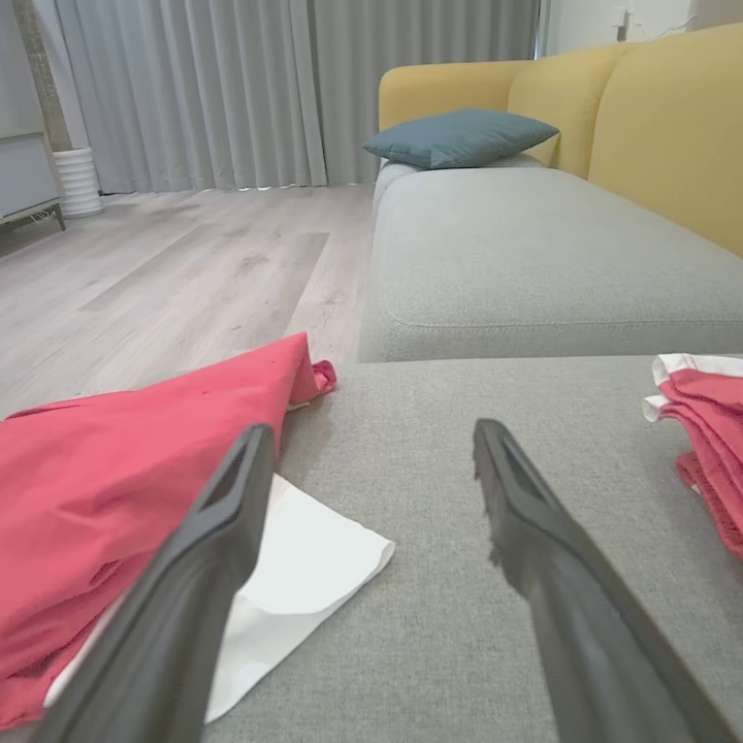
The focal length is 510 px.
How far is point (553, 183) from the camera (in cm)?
121.3
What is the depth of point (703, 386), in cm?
26.1
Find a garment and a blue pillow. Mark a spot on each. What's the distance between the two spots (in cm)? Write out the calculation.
Garment: at (70, 493), depth: about 22.9 cm
Blue pillow: at (465, 137), depth: about 153.6 cm
Gap across the image: about 93.7 cm
Depth gap = 153.6 - 22.9 = 130.7 cm
Straight-line distance = sqrt(gap across the image^2 + depth gap^2) = sqrt(93.7^2 + 130.7^2) = 160.8 cm
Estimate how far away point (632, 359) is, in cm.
42.3
